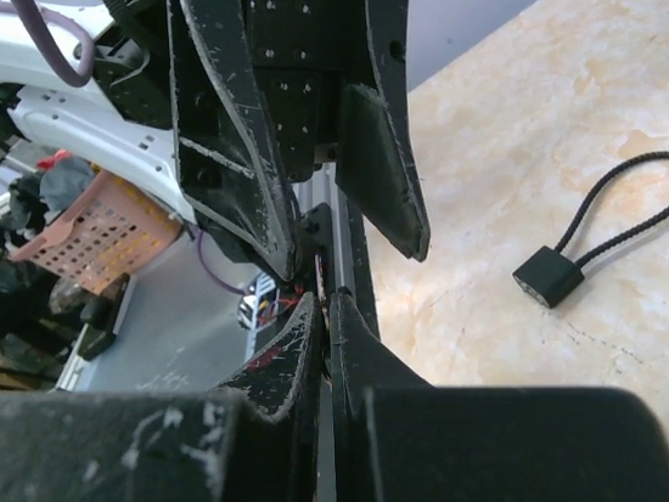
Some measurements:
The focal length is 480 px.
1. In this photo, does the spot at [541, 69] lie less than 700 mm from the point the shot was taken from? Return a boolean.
true
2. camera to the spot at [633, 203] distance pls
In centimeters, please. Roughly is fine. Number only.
32
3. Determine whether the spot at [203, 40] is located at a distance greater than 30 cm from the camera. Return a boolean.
false
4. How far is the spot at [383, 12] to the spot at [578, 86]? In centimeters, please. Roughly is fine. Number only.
33
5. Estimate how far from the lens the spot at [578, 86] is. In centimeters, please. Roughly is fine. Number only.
43
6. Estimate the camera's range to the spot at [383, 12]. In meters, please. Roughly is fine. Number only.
0.18
